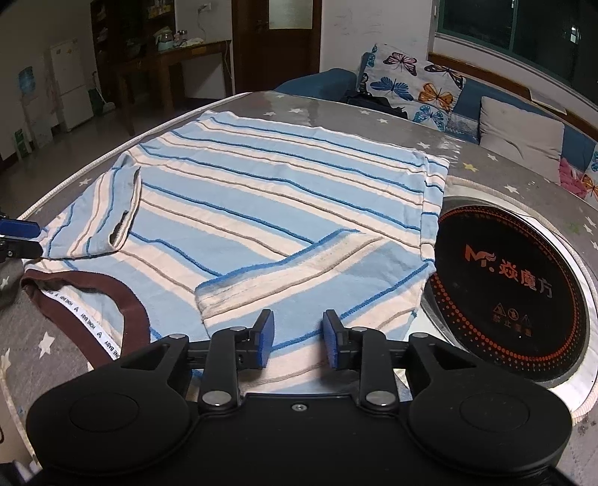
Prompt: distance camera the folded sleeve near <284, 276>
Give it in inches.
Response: 7.5 inches

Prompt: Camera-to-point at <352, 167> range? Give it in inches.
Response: 12.3 inches

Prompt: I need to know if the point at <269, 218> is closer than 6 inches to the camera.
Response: nope

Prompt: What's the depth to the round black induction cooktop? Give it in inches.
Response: 8.0 inches

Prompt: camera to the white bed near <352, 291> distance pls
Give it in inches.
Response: not in the image

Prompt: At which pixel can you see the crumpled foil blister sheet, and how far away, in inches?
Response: no crumpled foil blister sheet in this image

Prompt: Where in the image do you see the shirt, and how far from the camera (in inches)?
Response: <284, 209>, 9.9 inches

